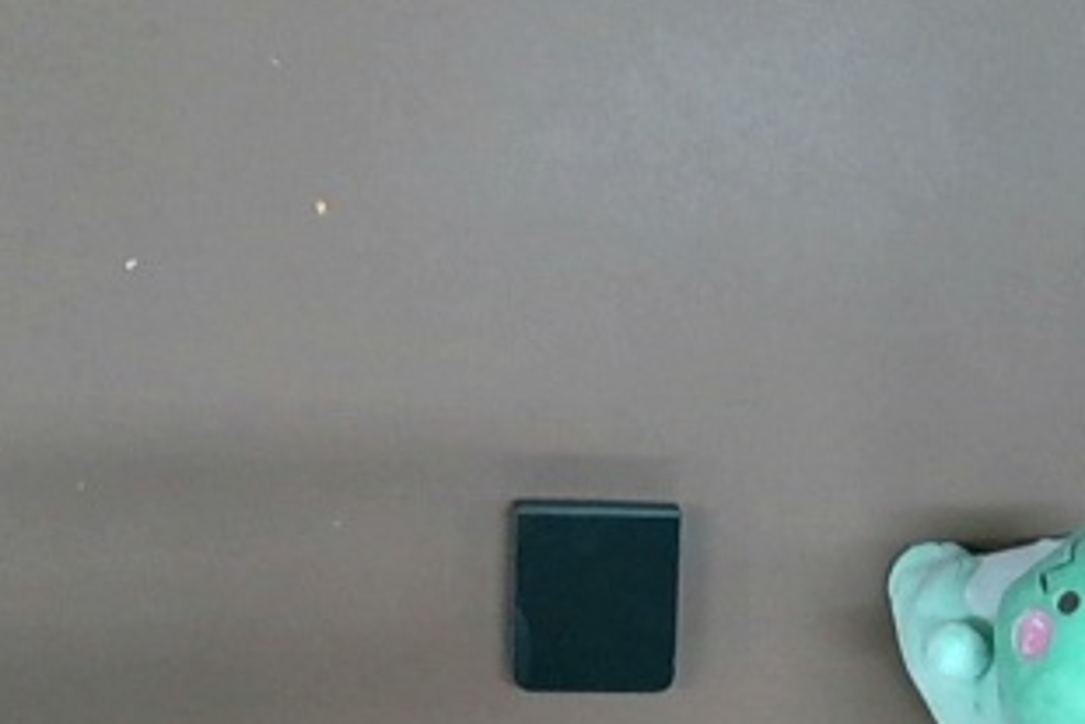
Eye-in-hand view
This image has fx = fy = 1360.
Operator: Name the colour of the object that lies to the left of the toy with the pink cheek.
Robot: Black or very dark
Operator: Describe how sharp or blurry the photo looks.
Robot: The photo looks soft and slightly blurry, with little fine detail.
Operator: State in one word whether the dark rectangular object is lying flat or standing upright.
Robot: Flat
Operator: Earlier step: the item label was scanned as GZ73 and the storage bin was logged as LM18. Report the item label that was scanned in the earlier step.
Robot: The scanned item label was GZ73.
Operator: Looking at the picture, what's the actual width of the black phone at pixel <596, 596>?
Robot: 73 millimetres
